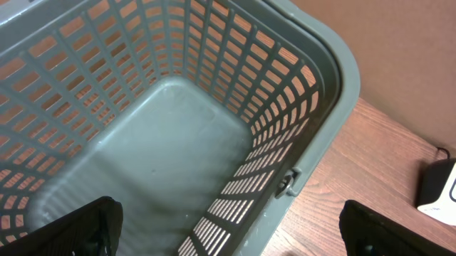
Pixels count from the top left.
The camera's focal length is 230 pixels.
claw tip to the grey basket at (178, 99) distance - 39.4 cm
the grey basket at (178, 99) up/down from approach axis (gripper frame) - down: 8.1 cm
